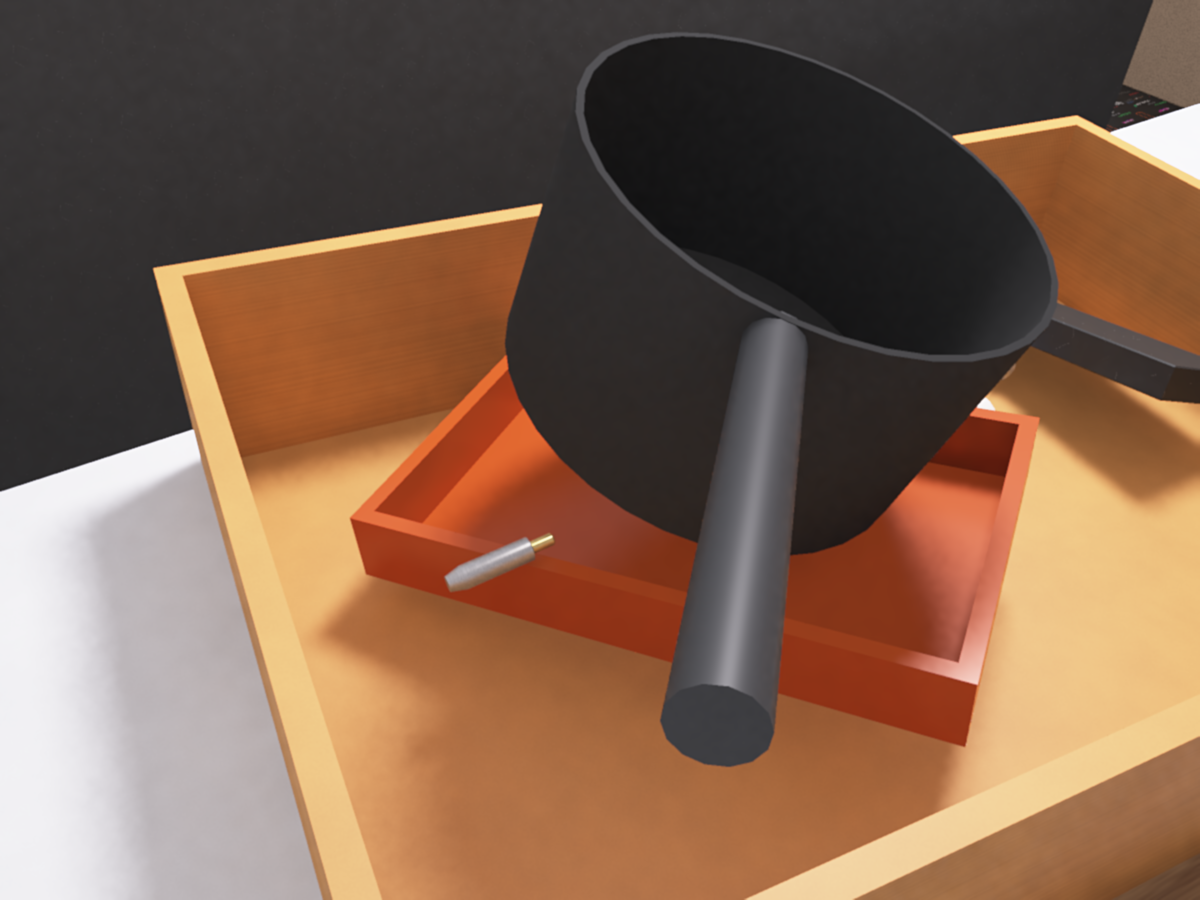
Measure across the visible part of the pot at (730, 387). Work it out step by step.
Actual size ≈ 17.7 cm
Edges: (527, 253), (897, 497)
Size in pixels = √((897 - 527)² + (497 - 253)²) = 443 px
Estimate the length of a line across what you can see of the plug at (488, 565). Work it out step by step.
Actual size ≈ 4.8 cm
Edges: (447, 584), (554, 538)
Size in pixels = √((554 - 447)² + (584 - 538)²) = 116 px
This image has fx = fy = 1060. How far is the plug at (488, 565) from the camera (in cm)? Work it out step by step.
Distance = focal length × actual size / size in pixels = 1060 × 4.8 / 116 = 43.9 cm
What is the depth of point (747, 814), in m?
0.432
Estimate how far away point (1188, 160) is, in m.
0.978
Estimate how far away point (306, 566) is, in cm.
52.5
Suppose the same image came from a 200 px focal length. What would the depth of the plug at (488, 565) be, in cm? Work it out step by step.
Distance = focal length × actual size / size in pixels = 200 × 4.8 / 116 = 8.3 cm
